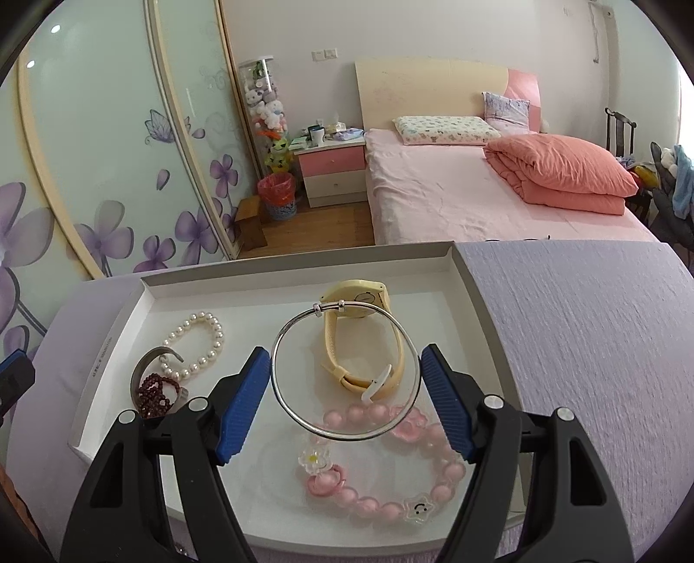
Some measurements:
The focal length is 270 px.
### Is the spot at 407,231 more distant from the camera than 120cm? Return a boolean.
false

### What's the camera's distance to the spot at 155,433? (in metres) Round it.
0.06m

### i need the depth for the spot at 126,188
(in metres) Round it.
0.73m

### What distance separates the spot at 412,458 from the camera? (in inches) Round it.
5in

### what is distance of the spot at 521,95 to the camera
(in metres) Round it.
1.37m

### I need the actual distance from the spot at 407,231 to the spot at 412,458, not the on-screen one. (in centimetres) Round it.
74cm

